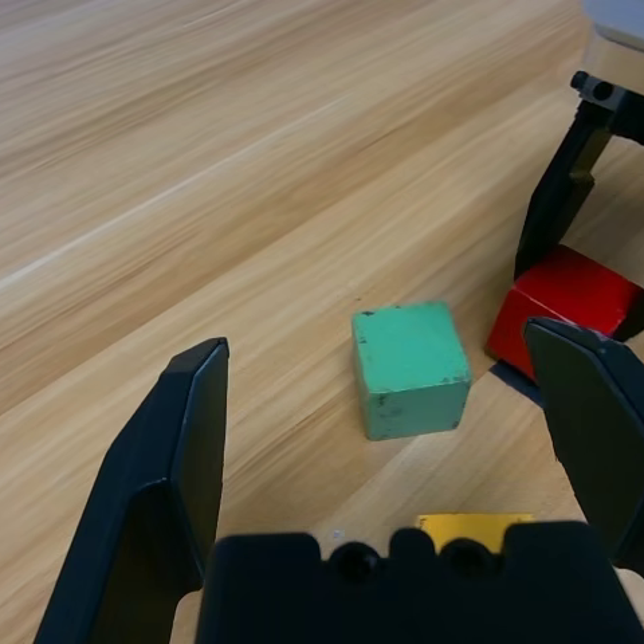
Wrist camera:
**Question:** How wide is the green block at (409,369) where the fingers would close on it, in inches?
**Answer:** I'd estimate 1.6 in.

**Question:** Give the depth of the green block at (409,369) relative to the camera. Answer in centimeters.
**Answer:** 20.2 cm or so.

